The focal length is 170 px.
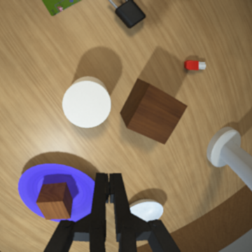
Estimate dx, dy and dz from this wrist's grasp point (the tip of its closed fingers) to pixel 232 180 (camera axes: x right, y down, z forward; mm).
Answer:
(321, 111, 282)

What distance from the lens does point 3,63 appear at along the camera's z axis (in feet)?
0.666

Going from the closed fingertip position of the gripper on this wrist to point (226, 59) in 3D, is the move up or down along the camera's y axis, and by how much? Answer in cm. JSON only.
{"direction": "up", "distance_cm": 16.1}

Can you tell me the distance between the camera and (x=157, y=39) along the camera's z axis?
0.236 metres

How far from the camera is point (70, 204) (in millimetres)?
293

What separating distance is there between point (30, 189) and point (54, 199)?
76 mm

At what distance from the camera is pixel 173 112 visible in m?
0.217

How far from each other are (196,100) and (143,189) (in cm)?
20.7

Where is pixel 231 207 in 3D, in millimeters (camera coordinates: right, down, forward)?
(1603, 1166, 1984)

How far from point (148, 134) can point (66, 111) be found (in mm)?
108

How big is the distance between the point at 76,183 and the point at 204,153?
272mm

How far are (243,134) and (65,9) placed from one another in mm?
440

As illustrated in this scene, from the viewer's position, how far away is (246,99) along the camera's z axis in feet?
1.015

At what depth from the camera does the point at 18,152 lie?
264 mm

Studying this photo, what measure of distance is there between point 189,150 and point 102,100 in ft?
0.706

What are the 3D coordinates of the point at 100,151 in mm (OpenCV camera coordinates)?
(-44, 43, 290)

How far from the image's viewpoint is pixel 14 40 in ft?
0.637

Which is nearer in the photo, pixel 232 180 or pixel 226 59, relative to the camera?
pixel 226 59

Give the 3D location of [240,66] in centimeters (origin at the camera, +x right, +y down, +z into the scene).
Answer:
(23.7, -11.7, 27.7)

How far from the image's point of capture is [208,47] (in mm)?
253

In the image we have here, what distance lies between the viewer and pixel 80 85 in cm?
19.2
